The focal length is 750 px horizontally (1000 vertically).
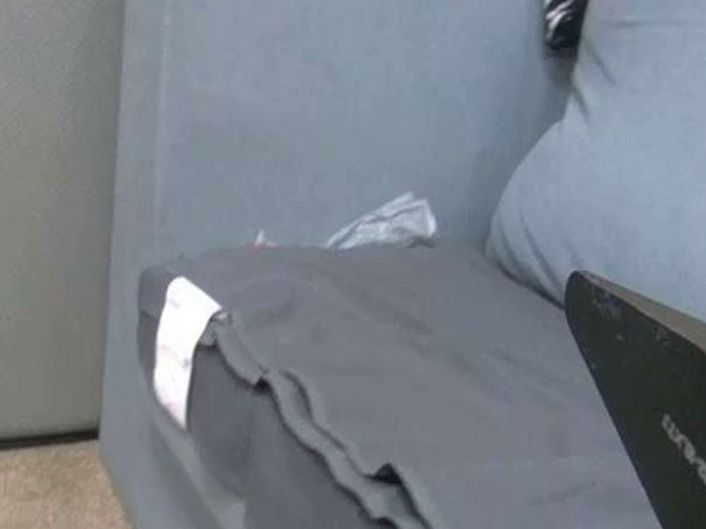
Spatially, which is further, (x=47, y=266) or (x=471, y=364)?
(x=47, y=266)

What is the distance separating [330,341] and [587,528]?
0.239 m

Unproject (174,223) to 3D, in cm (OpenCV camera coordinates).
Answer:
(-20.8, -3.7, 86.0)

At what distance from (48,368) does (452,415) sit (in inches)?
27.56

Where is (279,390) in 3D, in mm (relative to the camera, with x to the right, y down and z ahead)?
(-53, 67, 536)

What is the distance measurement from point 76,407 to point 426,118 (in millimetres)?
588

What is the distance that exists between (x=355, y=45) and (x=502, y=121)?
10.38 inches

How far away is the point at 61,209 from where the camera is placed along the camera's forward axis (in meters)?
0.958

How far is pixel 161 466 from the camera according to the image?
840mm

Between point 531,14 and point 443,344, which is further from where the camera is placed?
point 531,14

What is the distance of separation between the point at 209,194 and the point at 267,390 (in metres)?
0.367

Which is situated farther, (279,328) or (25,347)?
(25,347)

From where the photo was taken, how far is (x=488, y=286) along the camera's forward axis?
2.747 feet

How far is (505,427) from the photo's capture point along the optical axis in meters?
0.545

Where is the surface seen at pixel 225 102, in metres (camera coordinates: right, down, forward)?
(-0.147, -0.140, 0.857)

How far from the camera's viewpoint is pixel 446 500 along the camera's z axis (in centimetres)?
44.5

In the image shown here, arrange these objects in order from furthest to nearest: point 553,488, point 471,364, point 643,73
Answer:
point 643,73
point 471,364
point 553,488

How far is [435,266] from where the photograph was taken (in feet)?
2.873

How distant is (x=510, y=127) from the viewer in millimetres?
1111

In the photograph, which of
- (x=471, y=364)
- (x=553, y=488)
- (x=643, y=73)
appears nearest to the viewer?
(x=553, y=488)

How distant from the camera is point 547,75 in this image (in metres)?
1.125

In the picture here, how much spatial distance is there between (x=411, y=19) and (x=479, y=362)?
0.439 m

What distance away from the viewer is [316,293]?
2.375ft
